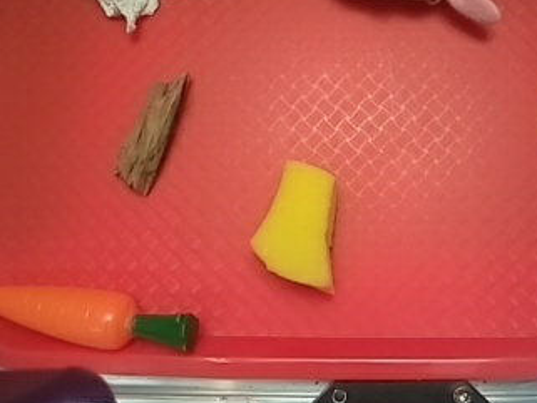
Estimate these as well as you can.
1. Tell me the width of the sponge in the real world. Tell me briefly.
I'd say 3.4 cm.
2. What distance is the sponge from the camera at? Tell me briefly.
26.3 cm from the camera.
3. What's your best estimate of how long the sponge is? Tell me briefly.
5.8 cm or so.
